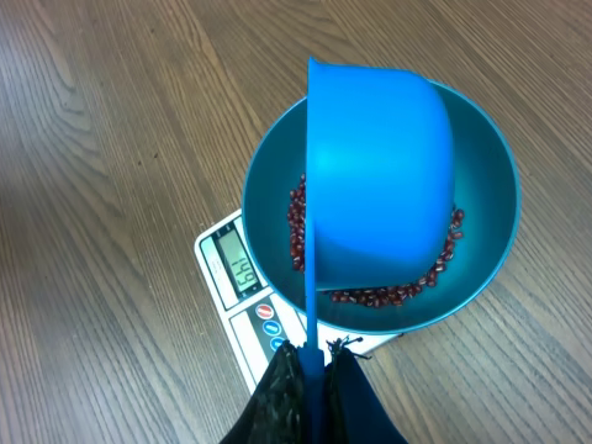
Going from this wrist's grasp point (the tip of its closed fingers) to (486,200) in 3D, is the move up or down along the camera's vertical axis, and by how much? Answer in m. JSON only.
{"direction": "up", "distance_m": 0.049}

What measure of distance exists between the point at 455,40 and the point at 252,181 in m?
0.258

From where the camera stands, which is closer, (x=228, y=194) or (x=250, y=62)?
(x=228, y=194)

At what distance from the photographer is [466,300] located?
8.12 inches

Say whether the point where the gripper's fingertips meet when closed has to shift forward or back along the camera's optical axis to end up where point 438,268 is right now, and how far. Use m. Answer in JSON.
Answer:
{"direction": "forward", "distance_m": 0.177}

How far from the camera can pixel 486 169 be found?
25.0 cm

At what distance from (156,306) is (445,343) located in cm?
25.1

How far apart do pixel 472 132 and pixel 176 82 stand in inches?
12.77

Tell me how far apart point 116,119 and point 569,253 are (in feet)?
1.495

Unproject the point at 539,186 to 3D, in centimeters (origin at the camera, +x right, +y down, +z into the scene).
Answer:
(20.0, -2.9, 31.3)

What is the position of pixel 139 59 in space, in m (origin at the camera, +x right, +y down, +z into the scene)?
(-0.177, -0.185, 0.466)

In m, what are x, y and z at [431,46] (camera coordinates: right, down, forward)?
(0.132, -0.171, 0.377)

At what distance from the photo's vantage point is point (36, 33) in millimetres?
526

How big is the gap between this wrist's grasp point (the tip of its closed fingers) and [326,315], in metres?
0.162

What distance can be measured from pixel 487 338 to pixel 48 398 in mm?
378

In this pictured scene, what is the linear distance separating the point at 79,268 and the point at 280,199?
0.233m

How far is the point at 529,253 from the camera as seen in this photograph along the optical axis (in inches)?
11.80

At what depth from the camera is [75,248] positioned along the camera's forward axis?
410 mm

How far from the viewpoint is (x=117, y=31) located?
1.609 feet

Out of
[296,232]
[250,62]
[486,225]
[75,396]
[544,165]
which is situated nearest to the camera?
[486,225]

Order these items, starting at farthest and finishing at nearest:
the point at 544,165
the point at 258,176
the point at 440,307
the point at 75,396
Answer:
1. the point at 75,396
2. the point at 544,165
3. the point at 258,176
4. the point at 440,307

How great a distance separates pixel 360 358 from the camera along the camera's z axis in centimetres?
30.5

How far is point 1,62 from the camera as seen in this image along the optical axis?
20.68 inches

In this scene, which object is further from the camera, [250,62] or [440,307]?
[250,62]

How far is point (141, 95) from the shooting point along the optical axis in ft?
1.476

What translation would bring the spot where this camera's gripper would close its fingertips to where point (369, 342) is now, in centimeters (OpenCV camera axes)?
(4.8, 5.4, 19.7)

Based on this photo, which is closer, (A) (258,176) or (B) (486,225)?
(B) (486,225)
